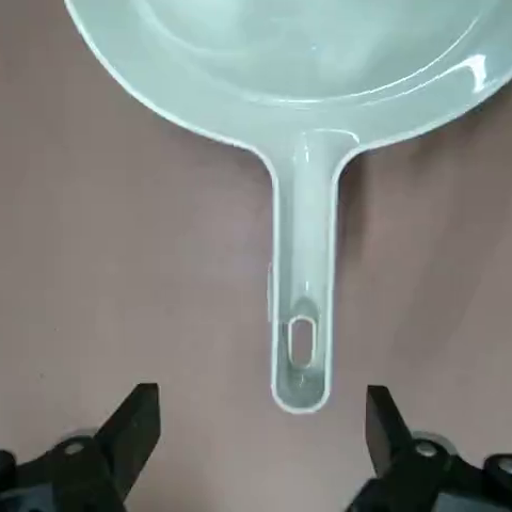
Straight-line range from the fingertips to the dustpan @ (310, 53): 0.17 m.
Centering the claw on the thin handle @ (305, 246) means moving it 0.02 m right and 0.05 m up.
In the pointing direction, the distance still to close between the jaws and the thin handle @ (305, 246) is 0.05 m.
